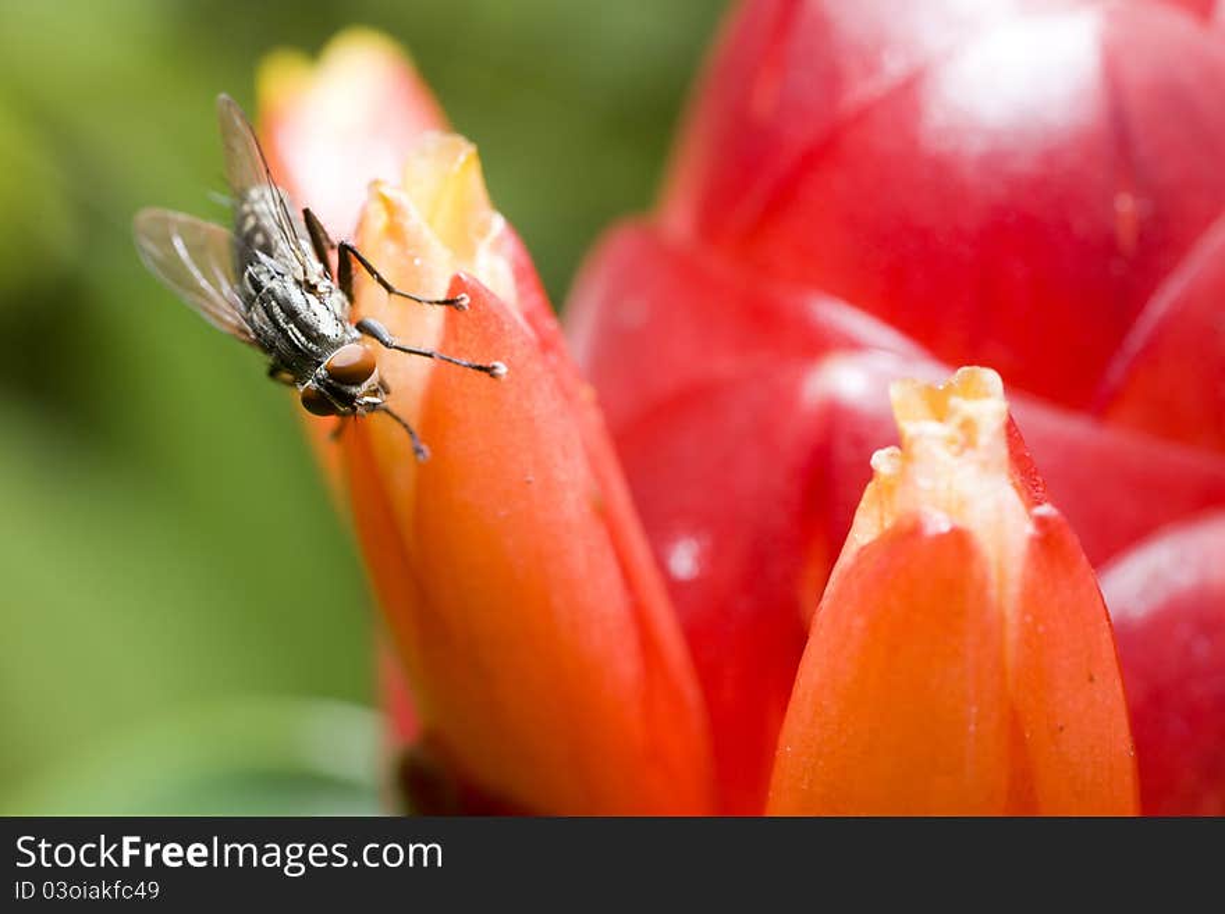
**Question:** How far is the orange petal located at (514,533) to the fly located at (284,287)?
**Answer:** about 15 millimeters

